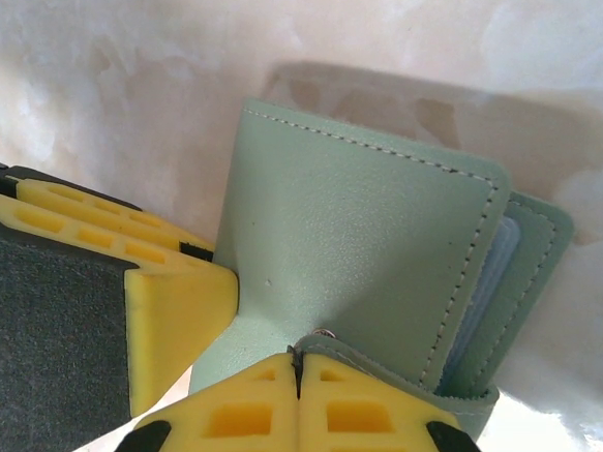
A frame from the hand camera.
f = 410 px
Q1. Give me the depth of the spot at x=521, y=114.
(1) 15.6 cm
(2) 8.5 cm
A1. 2

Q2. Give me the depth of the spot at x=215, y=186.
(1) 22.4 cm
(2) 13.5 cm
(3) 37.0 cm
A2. 2

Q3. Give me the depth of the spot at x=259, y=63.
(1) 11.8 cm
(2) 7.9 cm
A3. 1

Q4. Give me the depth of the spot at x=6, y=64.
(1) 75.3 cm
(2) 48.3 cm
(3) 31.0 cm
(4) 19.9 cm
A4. 4

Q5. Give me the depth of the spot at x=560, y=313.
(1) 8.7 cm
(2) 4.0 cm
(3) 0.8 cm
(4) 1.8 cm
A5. 1

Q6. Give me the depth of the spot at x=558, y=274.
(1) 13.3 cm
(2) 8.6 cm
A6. 2

